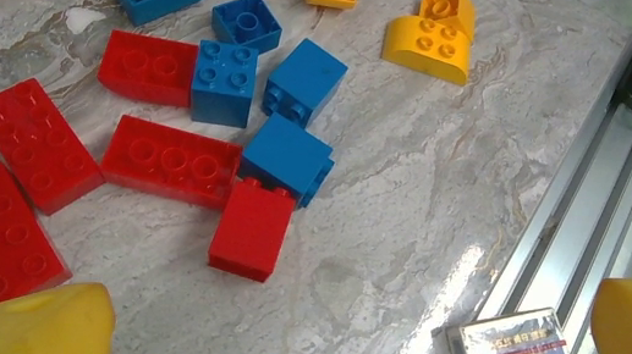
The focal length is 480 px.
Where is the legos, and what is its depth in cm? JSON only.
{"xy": [226, 83], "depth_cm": 25.3}
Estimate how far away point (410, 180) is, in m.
0.30
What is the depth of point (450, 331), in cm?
25.9
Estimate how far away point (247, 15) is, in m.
0.29
